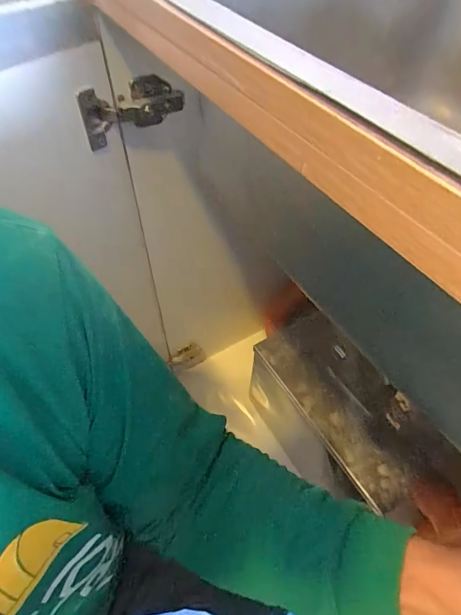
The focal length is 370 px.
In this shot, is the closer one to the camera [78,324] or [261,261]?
[78,324]

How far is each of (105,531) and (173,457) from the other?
6.8 cm

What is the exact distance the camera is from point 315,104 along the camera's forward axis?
0.513 feet

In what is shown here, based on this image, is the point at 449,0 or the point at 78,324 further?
the point at 449,0

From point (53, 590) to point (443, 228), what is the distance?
0.305 m

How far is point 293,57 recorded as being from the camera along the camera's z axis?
19.6 cm

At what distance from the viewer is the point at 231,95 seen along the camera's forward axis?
20.4 centimetres

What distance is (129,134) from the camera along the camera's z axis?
0.436 meters

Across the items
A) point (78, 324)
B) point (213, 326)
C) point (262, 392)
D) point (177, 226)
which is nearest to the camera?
point (78, 324)

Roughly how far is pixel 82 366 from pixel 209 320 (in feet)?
2.631

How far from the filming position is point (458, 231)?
0.126 metres

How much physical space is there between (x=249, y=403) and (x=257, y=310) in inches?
9.11

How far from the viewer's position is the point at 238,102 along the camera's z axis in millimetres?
201

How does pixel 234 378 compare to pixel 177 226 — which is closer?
pixel 177 226

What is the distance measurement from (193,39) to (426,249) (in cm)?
18.4

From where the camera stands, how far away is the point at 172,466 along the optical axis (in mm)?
296

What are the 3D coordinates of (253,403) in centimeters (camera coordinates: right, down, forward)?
(5.4, 22.9, 88.5)

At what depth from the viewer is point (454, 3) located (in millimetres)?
427

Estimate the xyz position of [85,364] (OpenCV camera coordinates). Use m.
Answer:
(-0.083, 0.033, 0.215)

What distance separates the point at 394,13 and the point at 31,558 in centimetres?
59.8

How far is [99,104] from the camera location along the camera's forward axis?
0.390 meters

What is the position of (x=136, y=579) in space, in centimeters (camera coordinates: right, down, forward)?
(-11.4, 33.2, 45.5)

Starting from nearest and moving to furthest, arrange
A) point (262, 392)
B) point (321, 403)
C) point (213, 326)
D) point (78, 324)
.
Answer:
point (78, 324) → point (321, 403) → point (262, 392) → point (213, 326)
